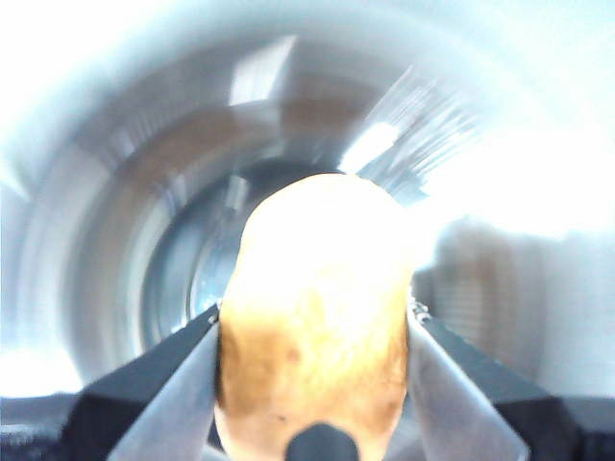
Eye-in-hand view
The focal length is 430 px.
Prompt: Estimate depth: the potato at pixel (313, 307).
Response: 10.4cm from the camera.

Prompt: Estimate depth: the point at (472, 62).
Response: 21.4cm from the camera.

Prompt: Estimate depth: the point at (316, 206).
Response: 11.5cm from the camera.

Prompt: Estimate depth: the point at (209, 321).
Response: 11.3cm from the camera.

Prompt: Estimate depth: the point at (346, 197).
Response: 11.7cm from the camera.

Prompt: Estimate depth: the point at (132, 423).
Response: 7.3cm from the camera.

